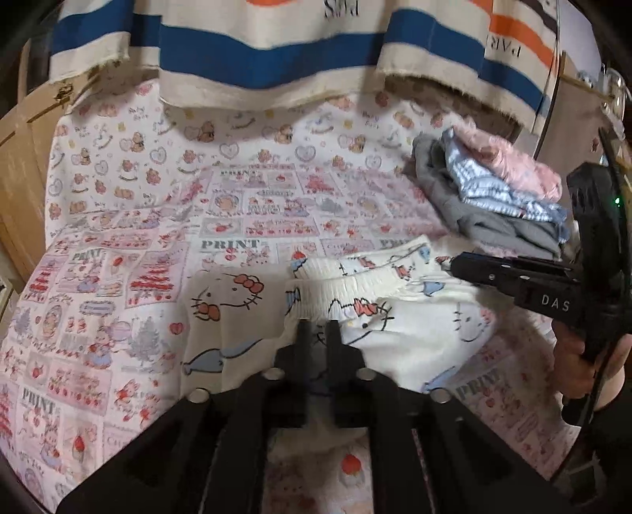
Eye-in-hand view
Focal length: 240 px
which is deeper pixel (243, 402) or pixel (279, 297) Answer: pixel (279, 297)
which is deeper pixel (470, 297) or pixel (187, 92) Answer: pixel (187, 92)
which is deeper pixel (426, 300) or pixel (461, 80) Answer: pixel (461, 80)
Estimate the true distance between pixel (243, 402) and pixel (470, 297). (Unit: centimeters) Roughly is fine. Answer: 16 cm
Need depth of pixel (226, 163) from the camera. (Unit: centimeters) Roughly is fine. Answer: 36 cm
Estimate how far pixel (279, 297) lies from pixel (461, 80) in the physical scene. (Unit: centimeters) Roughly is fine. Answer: 42 cm
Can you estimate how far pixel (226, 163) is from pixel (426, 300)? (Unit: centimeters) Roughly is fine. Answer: 36 cm
